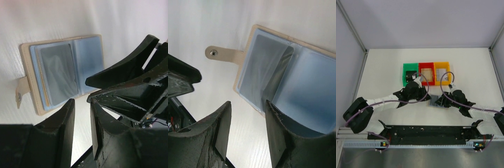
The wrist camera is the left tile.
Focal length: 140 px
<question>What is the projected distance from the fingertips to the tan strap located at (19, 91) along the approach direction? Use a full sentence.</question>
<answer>For the fingertips to be even with the tan strap located at (19, 91), the arm must advance 0.025 meters.</answer>
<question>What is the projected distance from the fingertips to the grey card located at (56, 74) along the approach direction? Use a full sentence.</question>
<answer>For the fingertips to be even with the grey card located at (56, 74), the arm must advance 0.064 meters.</answer>
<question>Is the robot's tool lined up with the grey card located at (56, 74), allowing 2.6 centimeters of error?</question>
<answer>no</answer>
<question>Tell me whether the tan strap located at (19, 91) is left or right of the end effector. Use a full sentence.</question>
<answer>To grasp the tan strap located at (19, 91), the jaws have to slide left.</answer>
